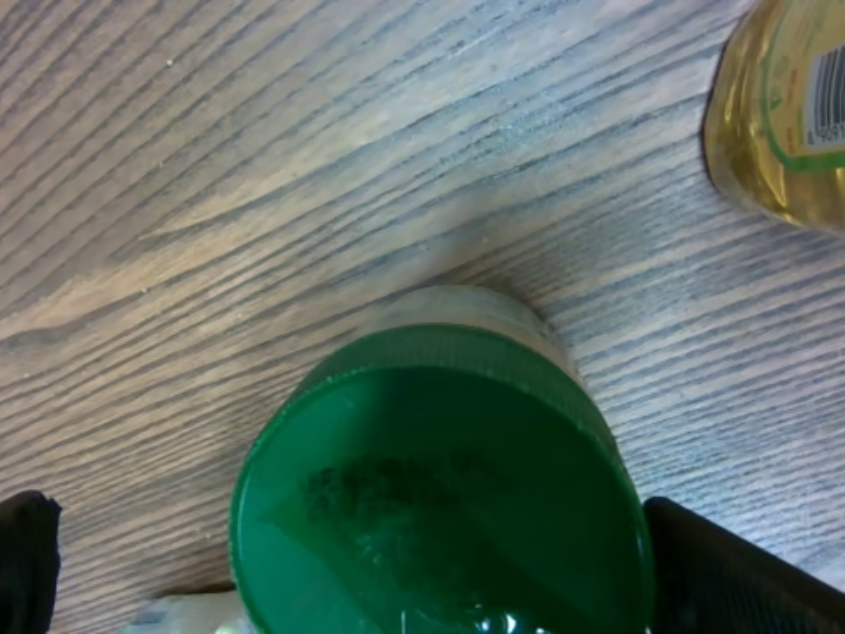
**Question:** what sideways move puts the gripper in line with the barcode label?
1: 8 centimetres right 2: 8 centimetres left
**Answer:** 1: 8 centimetres right

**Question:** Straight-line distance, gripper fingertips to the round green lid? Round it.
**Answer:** 2 centimetres

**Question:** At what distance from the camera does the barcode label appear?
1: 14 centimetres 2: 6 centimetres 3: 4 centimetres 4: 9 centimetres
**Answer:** 4: 9 centimetres

